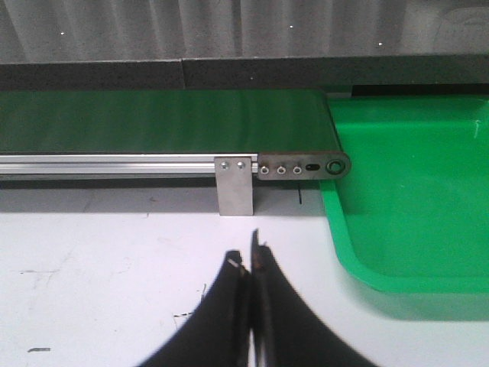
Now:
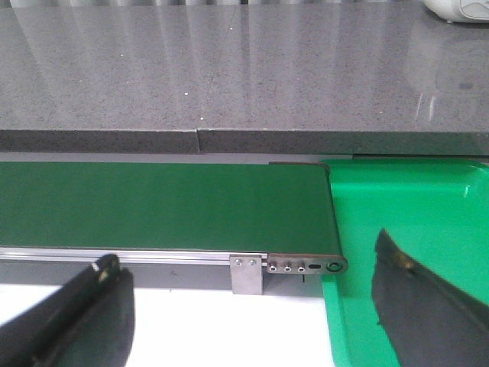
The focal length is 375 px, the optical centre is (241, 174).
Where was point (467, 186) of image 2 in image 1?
[479, 121]
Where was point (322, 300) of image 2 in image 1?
[324, 217]
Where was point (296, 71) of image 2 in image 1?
[289, 22]
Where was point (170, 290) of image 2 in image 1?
[147, 215]
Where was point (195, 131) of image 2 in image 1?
[180, 60]
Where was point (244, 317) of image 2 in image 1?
[231, 235]
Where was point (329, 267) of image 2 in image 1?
[329, 167]
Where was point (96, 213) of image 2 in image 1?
[64, 128]
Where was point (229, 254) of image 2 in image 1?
[214, 157]
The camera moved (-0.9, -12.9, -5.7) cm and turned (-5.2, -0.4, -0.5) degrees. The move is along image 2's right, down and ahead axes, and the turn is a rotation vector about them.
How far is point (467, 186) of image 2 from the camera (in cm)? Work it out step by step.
Match in image 1: (479, 121)
Lens distortion: small
Without the rotation = (479, 121) rotated by (5.2, 0.4, 0.5) degrees = (487, 88)
Disparity in y = 88 - 186 = -98 px
Pixels from centre = 88 - 174 = -86 px
Depth = (focal length · move down - pixels from centre · move ahead) / disparity = (375 · (-12.9) - (-86) · (-5.7)) / (-98) = (-4837.5 - 490.2) / (-98) = -5327.7 / (-98) = 54.4 cm
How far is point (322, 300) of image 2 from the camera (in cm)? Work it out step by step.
Match in image 1: (324, 217)
Lens distortion: small
Without the rotation = (324, 217) rotated by (5.2, 0.4, 0.5) degrees = (326, 184)
Disparity in y = 184 - 300 = -116 px
Pixels from centre = 184 - 174 = 10 px
Depth = (focal length · move down - pixels from centre · move ahead) / disparity = (375 · (-12.9) - 10 · (-5.7)) / (-116) = (-4837.5 - (-57)) / (-116) = -4780.5 / (-116) = 41.2 cm
